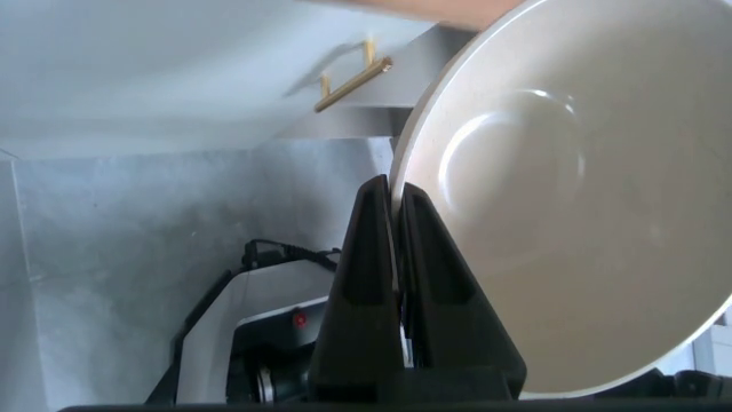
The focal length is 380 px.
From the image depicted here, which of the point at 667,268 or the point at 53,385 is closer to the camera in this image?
the point at 667,268

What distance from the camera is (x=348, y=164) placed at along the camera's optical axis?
1076 millimetres

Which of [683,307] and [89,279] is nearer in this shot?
[683,307]

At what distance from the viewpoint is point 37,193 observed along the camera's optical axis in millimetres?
711

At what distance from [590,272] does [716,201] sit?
56 mm

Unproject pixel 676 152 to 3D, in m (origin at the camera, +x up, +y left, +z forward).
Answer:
(0.026, -0.136, 0.160)

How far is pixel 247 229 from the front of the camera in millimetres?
929

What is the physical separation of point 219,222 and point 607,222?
0.855m

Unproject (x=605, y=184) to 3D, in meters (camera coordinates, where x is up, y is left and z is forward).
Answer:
(0.013, -0.117, 0.178)

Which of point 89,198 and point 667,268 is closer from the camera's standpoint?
point 667,268

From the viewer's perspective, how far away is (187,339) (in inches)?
26.17

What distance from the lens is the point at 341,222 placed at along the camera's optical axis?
107.2 centimetres

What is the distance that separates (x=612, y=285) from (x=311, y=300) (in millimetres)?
646

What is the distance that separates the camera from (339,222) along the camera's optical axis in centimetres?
106.7

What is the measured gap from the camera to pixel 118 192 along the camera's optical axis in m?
0.781

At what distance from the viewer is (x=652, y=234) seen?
0.170 metres

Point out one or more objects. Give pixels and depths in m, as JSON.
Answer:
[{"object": "deep bowl", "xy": [573, 196], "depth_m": 0.183}]

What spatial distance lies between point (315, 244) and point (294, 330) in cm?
31.6
